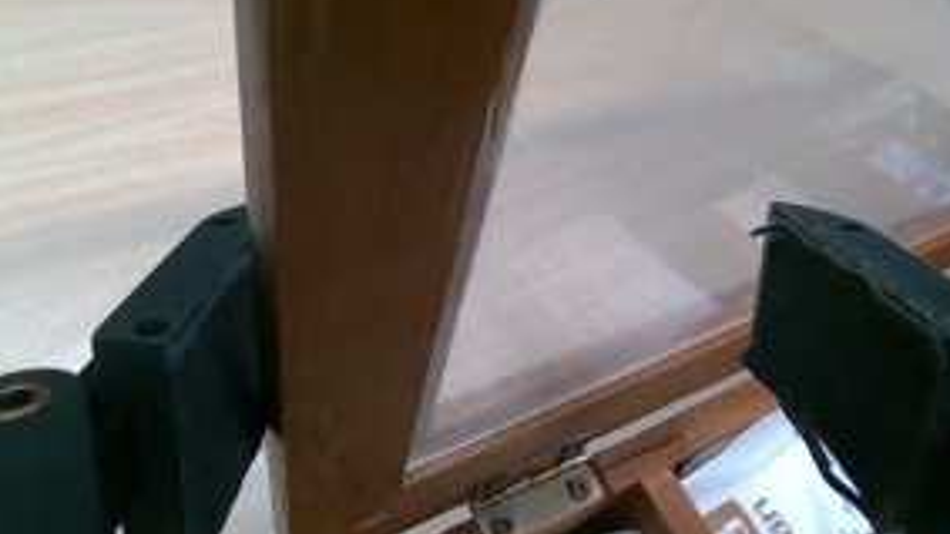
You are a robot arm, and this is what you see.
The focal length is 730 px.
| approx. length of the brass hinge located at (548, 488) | 0.023 metres. |
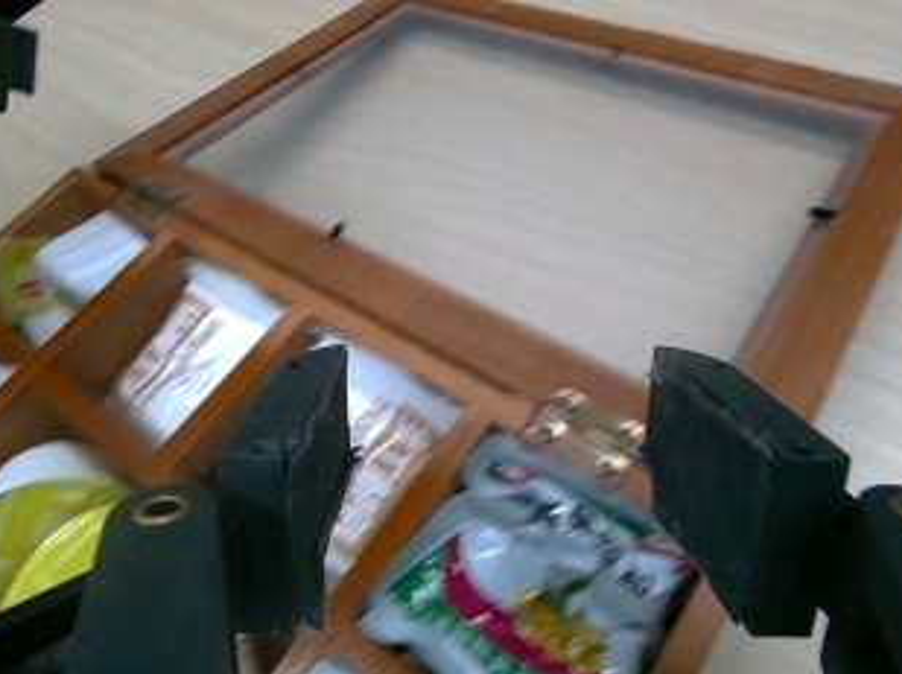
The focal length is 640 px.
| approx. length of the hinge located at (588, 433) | 0.025 metres. |
